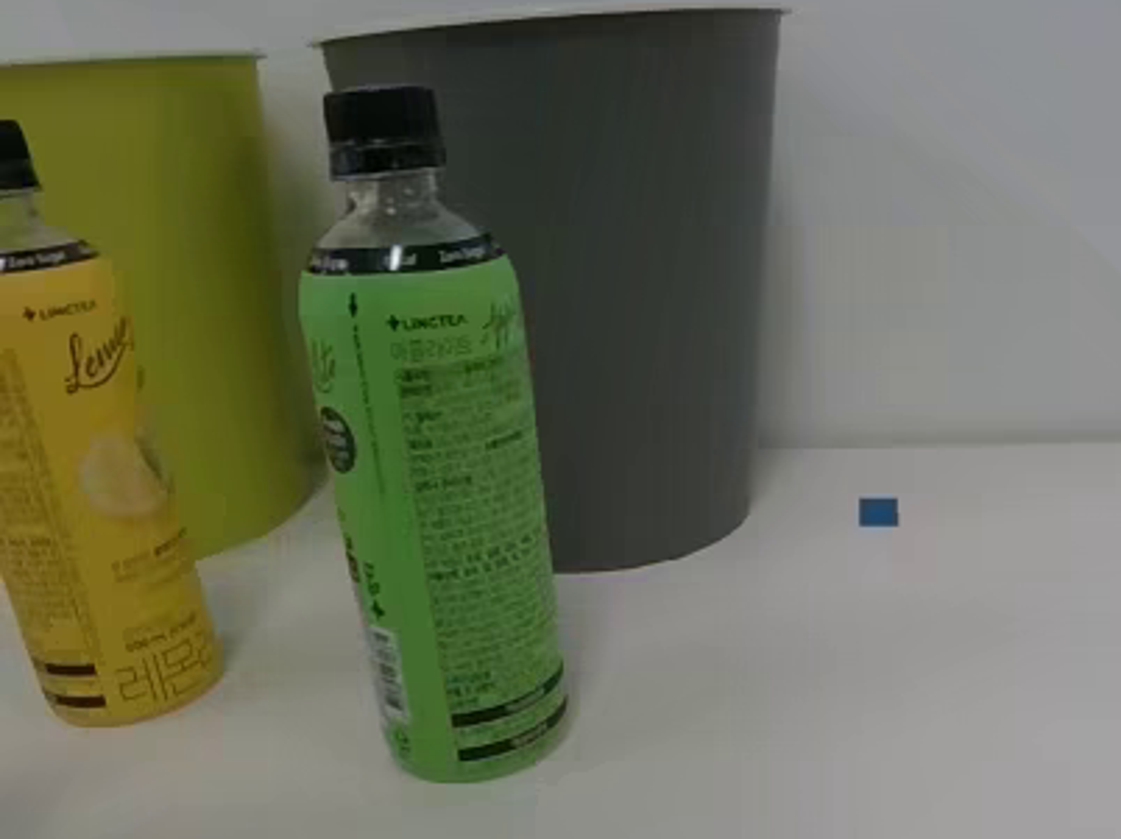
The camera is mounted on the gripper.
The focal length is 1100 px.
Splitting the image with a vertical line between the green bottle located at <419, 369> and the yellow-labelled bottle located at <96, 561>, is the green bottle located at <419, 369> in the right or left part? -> right
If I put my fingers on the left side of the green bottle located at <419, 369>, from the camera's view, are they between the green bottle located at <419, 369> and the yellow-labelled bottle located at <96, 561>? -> yes
